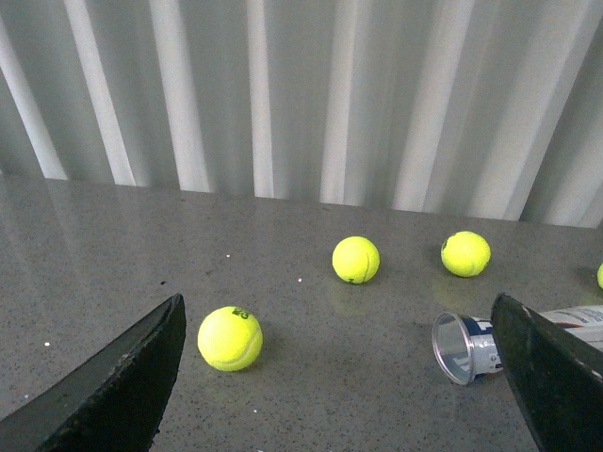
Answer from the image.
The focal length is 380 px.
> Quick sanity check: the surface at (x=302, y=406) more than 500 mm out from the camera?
nope
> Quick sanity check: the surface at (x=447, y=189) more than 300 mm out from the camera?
yep
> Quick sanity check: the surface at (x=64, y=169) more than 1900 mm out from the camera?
nope
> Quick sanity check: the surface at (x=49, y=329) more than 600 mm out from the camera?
nope
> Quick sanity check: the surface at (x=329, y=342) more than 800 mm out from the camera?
nope
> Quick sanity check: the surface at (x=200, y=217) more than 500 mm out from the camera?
yep
